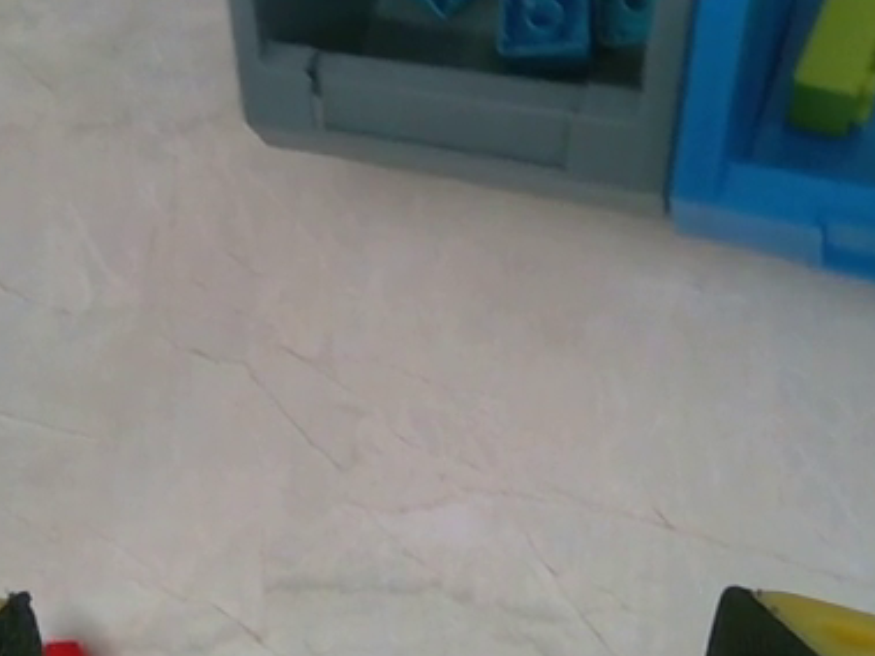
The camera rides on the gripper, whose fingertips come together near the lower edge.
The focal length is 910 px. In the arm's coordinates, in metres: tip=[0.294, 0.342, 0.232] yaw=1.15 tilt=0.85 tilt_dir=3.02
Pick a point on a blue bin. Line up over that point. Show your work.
Blue bin: at (781, 181)
Going straight down, the gripper lands at: (592, 628)
Error right in the picture ≈ 0.067 m
Error up in the picture ≈ 0.117 m
Picture right, in the arm's axes = (cos(yaw), sin(yaw)) = (cos(1.15), sin(1.15)) = (0.408, 0.913)
Picture up, in the arm's axes = (-sin(yaw), cos(yaw)) = (-0.913, 0.408)
Move = error right · picture right + error up · picture up = 0.067 · (0.408, 0.913) + 0.117 · (-0.913, 0.408) = (-0.079, 0.109) m
Target = tip + move = (0.294, 0.342) + (-0.079, 0.109) = (0.215, 0.451) m
Distance to move = √((-0.079)² + 0.109²) = 0.135 m
Already lined up (within 0.02 m)? 0.135 ≥ 0.02, so no
